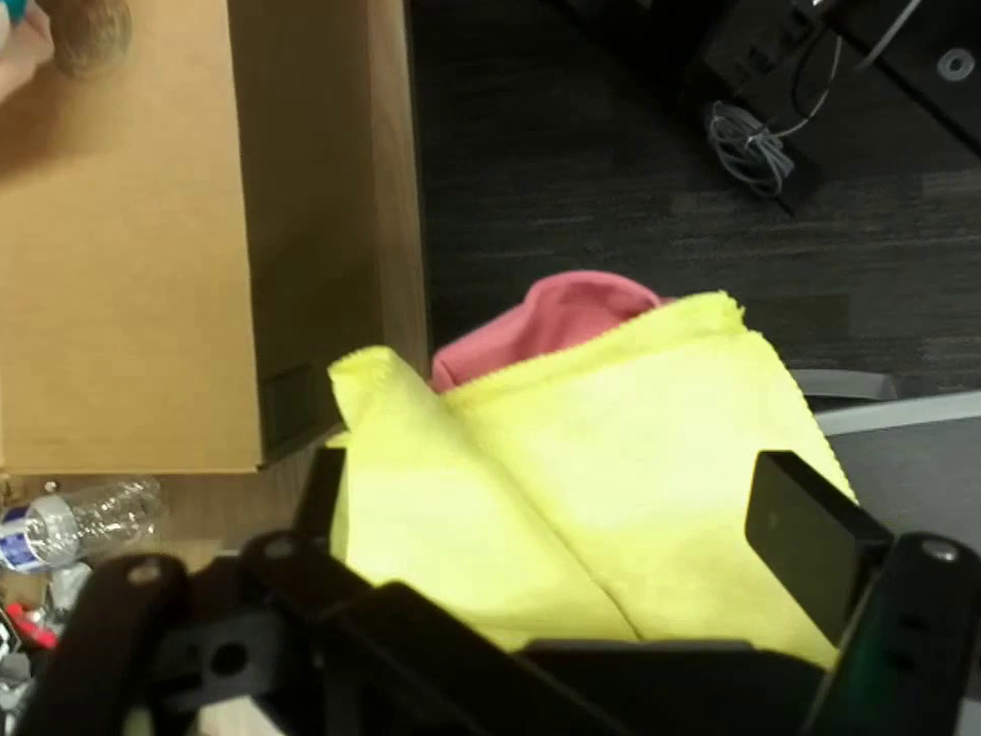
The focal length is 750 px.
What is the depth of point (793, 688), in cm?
8.8
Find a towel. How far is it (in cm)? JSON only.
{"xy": [601, 451], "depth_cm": 22.7}
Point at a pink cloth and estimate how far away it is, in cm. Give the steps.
Location: (560, 322)
Endpoints: (433, 358), (639, 283)
Apparent size = √((639 - 433)² + (358 - 283)²) = 219 px
Actual size ≈ 7.1 cm
Distance from the camera = focal length · actual size / apparent size = 750 · 7.1 / 219 = 24.3 cm
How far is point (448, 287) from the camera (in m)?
1.349
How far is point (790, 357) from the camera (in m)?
1.240
